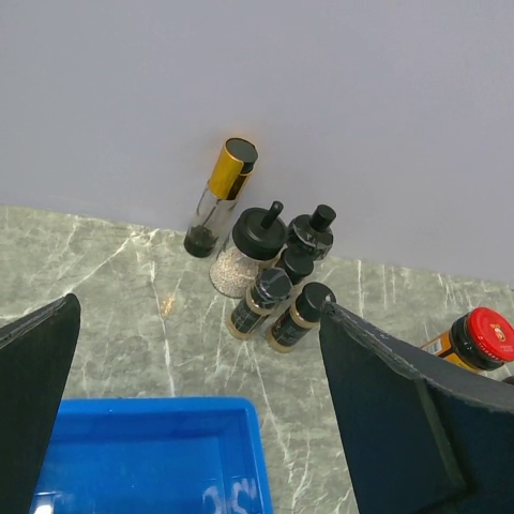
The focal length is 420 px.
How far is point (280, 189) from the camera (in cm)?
54.0
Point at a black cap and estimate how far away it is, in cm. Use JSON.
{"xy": [257, 229], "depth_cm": 47.9}
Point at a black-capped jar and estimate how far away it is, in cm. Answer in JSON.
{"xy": [272, 286], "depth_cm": 44.1}
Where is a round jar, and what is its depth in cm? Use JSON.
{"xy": [481, 342], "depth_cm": 45.6}
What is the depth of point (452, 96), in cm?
44.6
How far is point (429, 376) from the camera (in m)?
0.082
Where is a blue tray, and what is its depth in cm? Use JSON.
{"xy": [163, 455], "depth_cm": 40.5}
